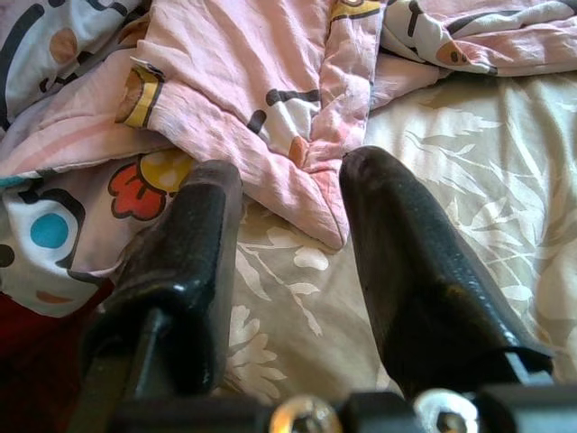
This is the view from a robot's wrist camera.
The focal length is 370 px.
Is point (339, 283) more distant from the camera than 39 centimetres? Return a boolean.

False

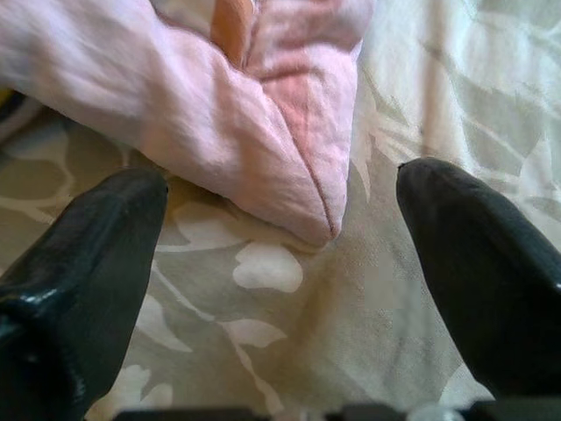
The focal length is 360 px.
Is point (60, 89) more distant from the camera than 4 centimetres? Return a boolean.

True

